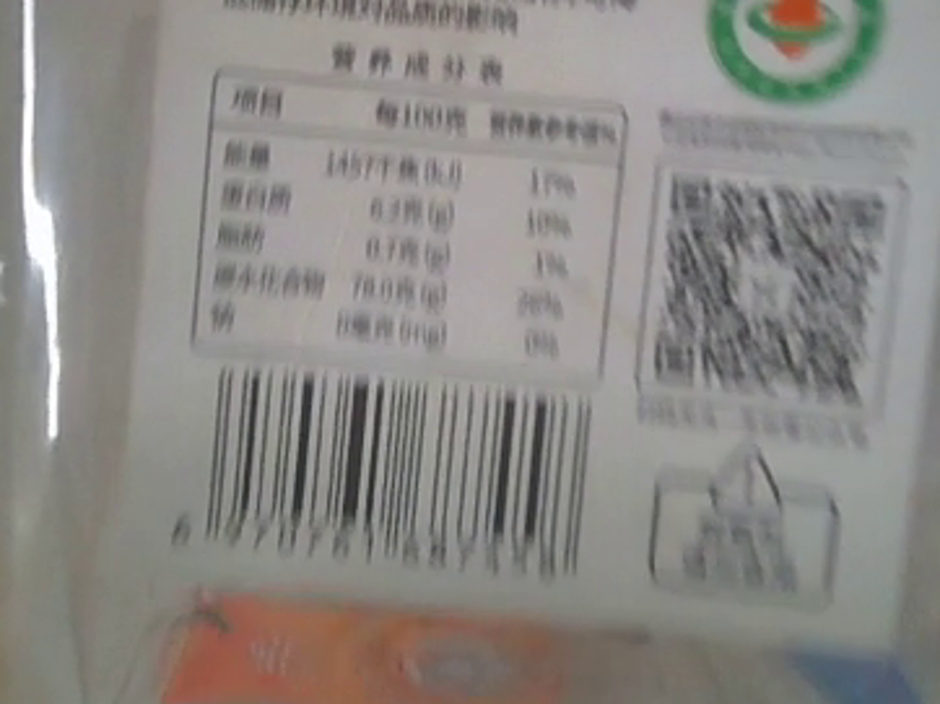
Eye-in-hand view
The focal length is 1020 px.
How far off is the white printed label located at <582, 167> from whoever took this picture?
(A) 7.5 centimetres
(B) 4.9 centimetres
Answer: A
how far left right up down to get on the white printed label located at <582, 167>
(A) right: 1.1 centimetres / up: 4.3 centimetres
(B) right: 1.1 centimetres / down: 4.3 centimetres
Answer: A
